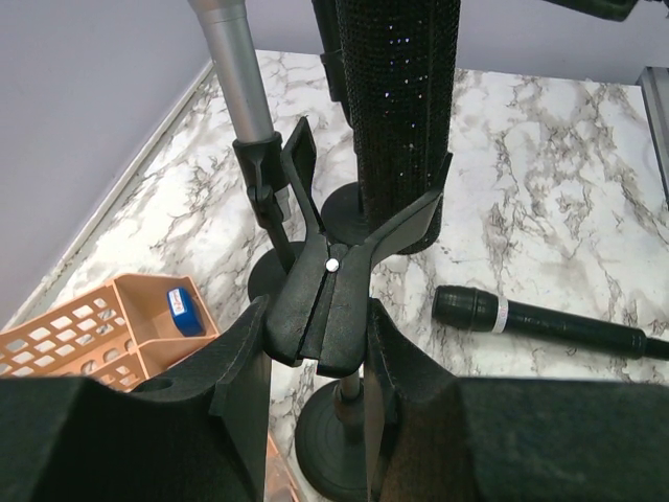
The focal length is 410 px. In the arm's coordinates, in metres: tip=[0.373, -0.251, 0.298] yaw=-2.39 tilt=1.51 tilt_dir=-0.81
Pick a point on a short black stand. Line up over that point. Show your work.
Short black stand: pixel (328, 433)
Going straight down, the gripper lands at: (319, 307)
Gap right in the image ≈ -0.025 m, after correcting for the viewing angle (in raw pixels, the point is right of the landing spot)
Gap up in the image ≈ 0.016 m, after correcting for the viewing angle (in raw pixels, the point is below the landing spot)
Image right, in the arm's axes = (cos(yaw), sin(yaw)) = (cos(-2.39), sin(-2.39)) = (-0.731, -0.683)
Image up, in the arm's axes = (-sin(yaw), cos(yaw)) = (0.683, -0.731)
Move = gap right · image right + gap up · image up = -0.025 · (-0.731, -0.683) + 0.016 · (0.683, -0.731) = (0.029, 0.005) m
New position = tip + move = (0.373, -0.251) + (0.029, 0.005) = (0.402, -0.246) m
Length of the move = √(0.029² + 0.005²) = 0.029 m
Lined up to begin with (within 0.02 m)? 0.029 ≥ 0.02, so no
